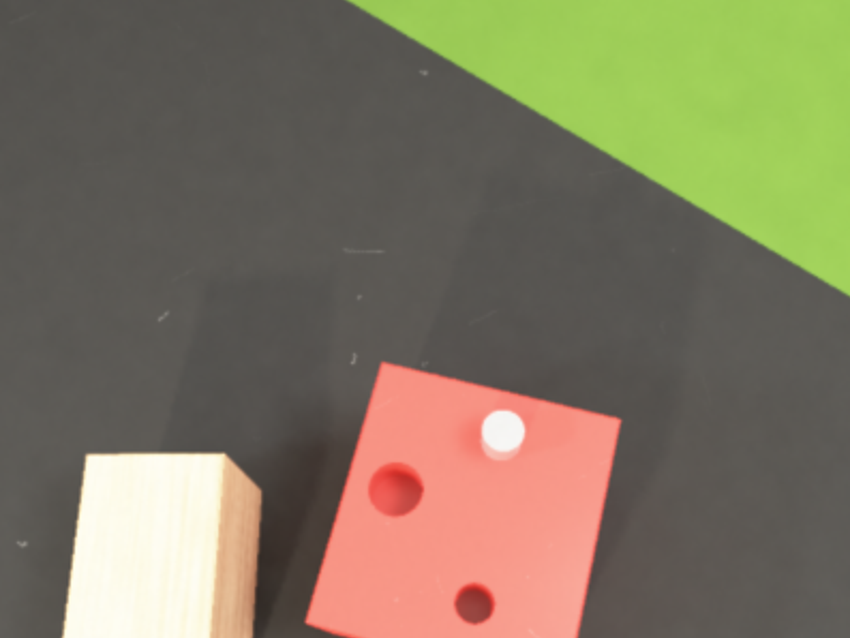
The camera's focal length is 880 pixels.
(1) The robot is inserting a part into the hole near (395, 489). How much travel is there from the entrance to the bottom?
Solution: ~0.018 meters
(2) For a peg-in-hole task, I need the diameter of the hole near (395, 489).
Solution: ~0.018 meters
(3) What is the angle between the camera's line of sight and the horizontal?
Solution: ~67°
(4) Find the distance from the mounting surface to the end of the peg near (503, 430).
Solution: ~0.013 meters
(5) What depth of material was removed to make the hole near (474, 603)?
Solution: ~0.023 meters
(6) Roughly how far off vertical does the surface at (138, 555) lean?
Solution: ~90°
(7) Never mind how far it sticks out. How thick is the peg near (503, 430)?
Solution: ~0.013 meters
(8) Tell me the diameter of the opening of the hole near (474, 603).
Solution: ~0.013 meters
